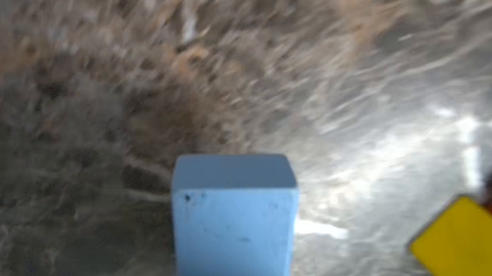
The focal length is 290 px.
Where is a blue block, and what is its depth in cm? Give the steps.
Pixel: (233, 193)
Opposite edges: (176, 259), (290, 259)
Span in the image = 290 - 176 = 114 px
Physical span ~ 2.7 cm
Depth = focal length * physical span / span in the image = 290 * 2.7 / 114 = 6.9 cm
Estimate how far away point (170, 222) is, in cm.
10.5
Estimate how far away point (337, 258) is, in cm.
11.5
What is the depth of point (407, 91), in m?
0.101
